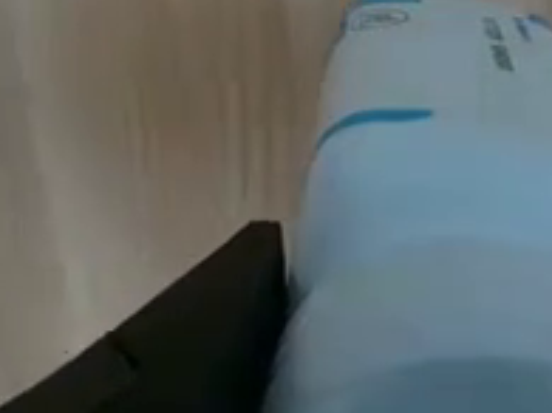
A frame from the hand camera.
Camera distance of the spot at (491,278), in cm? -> 7.2 centimetres.
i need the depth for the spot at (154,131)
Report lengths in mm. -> 154 millimetres.
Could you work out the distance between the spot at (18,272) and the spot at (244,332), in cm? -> 9.1 centimetres.
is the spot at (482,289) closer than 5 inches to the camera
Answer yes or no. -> Yes.
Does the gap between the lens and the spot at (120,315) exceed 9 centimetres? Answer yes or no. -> Yes.
